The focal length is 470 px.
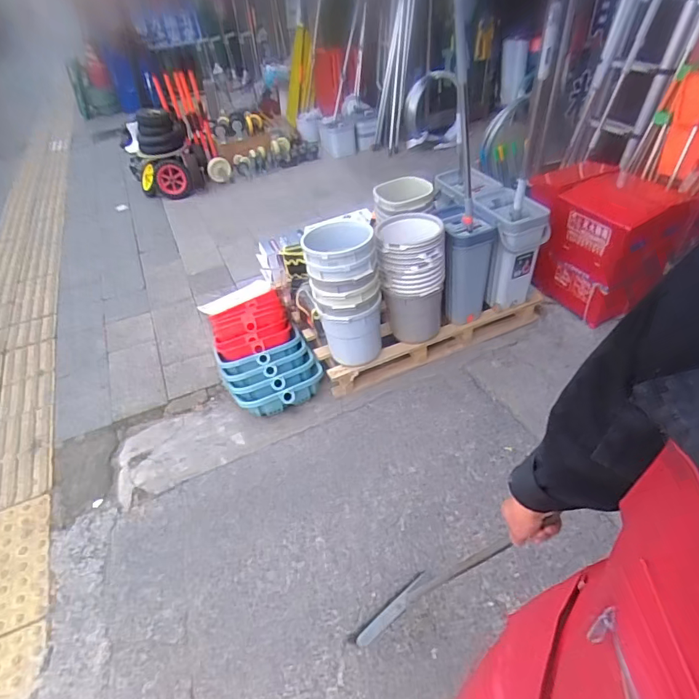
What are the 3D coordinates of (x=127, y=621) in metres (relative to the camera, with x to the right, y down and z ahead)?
(-0.622, 0.762, 1.306)

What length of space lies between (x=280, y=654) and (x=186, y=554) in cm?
41.9

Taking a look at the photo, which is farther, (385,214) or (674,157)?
(674,157)

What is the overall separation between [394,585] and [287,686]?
359 mm

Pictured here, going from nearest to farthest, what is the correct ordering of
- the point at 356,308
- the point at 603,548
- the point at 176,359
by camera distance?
the point at 603,548 → the point at 356,308 → the point at 176,359

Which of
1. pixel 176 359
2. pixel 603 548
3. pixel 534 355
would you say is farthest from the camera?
pixel 176 359

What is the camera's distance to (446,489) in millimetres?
1488

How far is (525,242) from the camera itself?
1.73 m

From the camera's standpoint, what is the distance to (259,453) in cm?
164.5

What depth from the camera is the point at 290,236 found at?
214.6 cm

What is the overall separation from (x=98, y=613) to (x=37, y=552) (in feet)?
1.13

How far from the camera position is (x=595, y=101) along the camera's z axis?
2351mm

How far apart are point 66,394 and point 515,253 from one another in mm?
1879

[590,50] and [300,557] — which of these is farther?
[590,50]

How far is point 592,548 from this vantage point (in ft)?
4.21

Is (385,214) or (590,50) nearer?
(385,214)

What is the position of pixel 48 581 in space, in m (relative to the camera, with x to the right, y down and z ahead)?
(-0.934, 0.722, 1.447)

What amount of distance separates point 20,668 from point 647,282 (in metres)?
2.42

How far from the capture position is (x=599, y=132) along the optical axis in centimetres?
232.0

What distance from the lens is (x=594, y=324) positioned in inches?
75.24

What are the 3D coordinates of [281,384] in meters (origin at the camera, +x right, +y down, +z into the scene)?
(-0.254, 0.132, 1.736)

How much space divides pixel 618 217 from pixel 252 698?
2.25 metres

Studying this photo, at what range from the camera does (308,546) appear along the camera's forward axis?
4.643 ft
